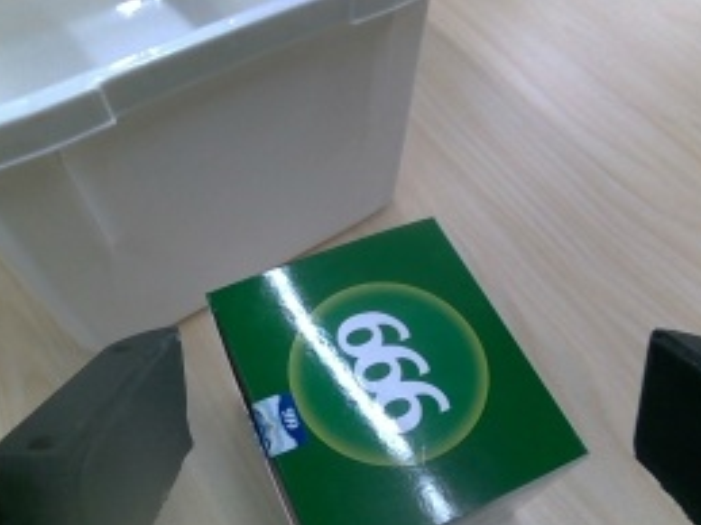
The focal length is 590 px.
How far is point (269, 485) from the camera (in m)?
0.215
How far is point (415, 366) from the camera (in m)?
0.158
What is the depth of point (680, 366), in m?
0.087
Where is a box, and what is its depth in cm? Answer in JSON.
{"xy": [412, 426], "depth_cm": 14.9}
